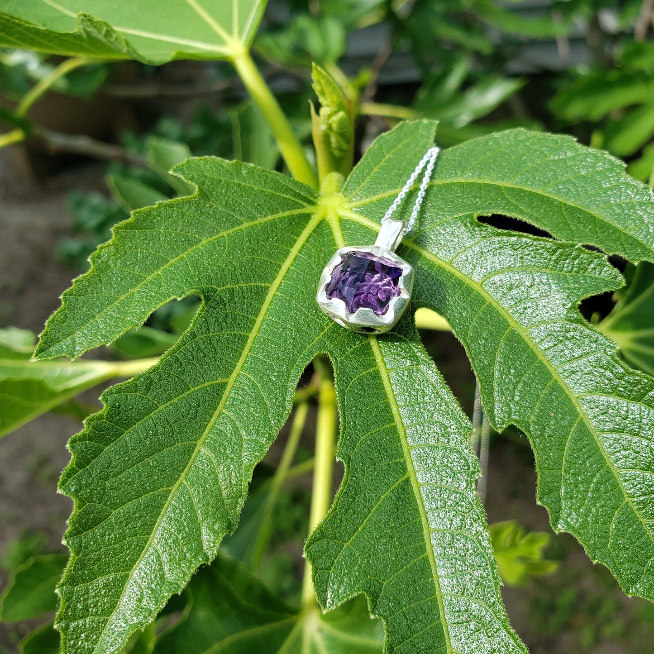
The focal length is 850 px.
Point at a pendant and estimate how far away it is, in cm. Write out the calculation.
Location: (368, 283)
Edges: (343, 326), (403, 223)
Apparent size = √((403 - 343)² + (326 - 223)²) = 119 px
Real size ≈ 2.1 cm
Depth = focal length · real size / apparent size = 850 · 2.1 / 119 = 15.0 cm
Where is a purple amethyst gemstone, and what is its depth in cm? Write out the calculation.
Location: (364, 282)
Edges: (330, 280), (397, 284)
Apparent size = √((397 - 330)² + (284 - 280)²) = 67 px
Real size ≈ 1.2 cm
Depth = focal length · real size / apparent size = 850 · 1.2 / 67 = 15.2 cm
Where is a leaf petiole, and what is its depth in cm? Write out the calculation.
Location: (322, 465)
Edges: (308, 609), (327, 364)
Apparent size = √((327 - 308)² + (609 - 364)²) = 246 px
Real size ≈ 5.7 cm
Depth = focal length · real size / apparent size = 850 · 5.7 / 246 = 19.7 cm
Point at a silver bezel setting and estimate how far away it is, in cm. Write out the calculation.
Location: (365, 314)
Edges: (319, 306), (412, 283)
Apparent size = √((412 - 319)² + (306 - 283)²) = 96 px
Real size ≈ 1.7 cm
Depth = focal length · real size / apparent size = 850 · 1.7 / 96 = 15.1 cm
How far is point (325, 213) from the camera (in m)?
0.173
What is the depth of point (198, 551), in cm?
14.1
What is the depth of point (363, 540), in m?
0.143
